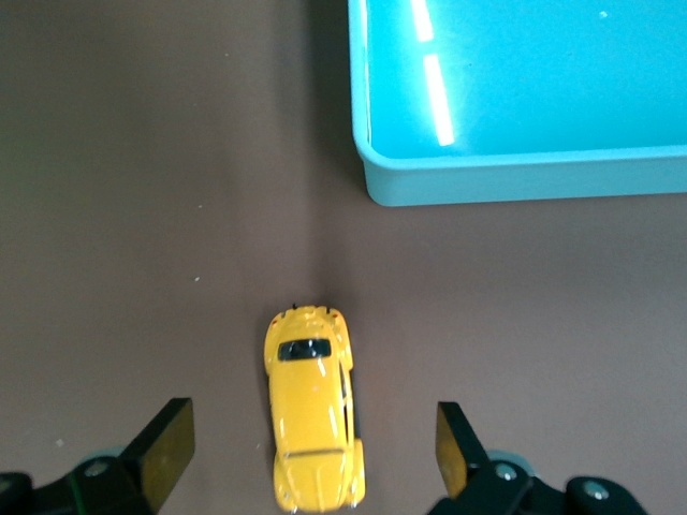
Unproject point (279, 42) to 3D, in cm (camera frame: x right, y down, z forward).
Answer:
(-4.0, -13.2, 25.0)

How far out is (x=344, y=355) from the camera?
216 millimetres

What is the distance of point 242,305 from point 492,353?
0.14m

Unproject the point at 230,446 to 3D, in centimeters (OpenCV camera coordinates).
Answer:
(-6.5, 10.6, 23.3)

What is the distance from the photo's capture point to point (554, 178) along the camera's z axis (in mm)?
167

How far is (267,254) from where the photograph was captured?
240mm

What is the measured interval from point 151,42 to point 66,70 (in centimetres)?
5.6

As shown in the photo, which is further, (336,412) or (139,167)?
(139,167)

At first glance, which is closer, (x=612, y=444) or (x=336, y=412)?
(x=336, y=412)

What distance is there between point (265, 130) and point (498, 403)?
20.6cm

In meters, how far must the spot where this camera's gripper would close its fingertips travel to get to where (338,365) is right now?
0.05

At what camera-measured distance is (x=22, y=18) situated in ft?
0.84

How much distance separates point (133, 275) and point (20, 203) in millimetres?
83

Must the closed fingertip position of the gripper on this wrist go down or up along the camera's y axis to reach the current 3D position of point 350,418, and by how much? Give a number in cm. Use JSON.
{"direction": "down", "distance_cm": 2.3}

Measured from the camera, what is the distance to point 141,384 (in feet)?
0.77

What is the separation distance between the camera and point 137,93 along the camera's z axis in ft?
0.82

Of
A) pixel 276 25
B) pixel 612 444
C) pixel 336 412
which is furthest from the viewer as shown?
pixel 276 25

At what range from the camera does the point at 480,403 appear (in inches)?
9.07

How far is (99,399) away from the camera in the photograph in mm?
236

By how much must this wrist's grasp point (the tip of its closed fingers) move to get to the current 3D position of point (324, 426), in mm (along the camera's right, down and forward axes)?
(0, 22, 39)

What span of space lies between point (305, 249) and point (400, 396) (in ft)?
0.32

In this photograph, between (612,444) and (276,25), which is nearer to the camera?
(612,444)

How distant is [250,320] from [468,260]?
129 millimetres

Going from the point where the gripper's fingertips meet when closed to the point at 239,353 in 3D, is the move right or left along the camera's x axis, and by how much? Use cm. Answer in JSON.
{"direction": "left", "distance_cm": 5.0}

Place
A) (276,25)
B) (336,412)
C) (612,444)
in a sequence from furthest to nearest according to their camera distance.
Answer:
(276,25), (612,444), (336,412)

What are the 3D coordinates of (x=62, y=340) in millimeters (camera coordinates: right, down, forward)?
(-165, 47, 239)

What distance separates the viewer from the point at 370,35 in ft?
0.81
